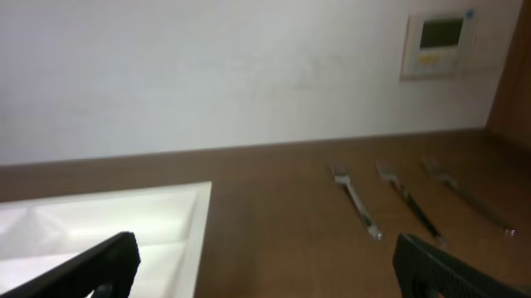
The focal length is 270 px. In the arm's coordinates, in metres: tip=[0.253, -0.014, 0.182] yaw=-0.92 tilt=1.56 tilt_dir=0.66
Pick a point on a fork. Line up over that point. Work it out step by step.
Fork: at (387, 175)
Going straight down, the gripper lands: below the picture
Gap right in the picture ≈ 0.206 m
Gap up in the picture ≈ 0.347 m
Picture right, in the arm's axes = (cos(yaw), sin(yaw)) = (cos(-0.92), sin(-0.92)) = (0.606, -0.796)
Picture up, in the arm's axes = (-sin(yaw), cos(yaw)) = (0.796, 0.606)
Move = gap right × picture right + gap up × picture up = 0.206 × (0.606, -0.796) + 0.347 × (0.796, 0.606) = (0.401, 0.046) m
Goal = tip + move = (0.253, -0.014) + (0.401, 0.046) = (0.654, 0.032) m
Length of the move = √(0.401² + 0.046²) = 0.404 m
Already lined up (within 0.02 m)? 0.404 ≥ 0.02, so no
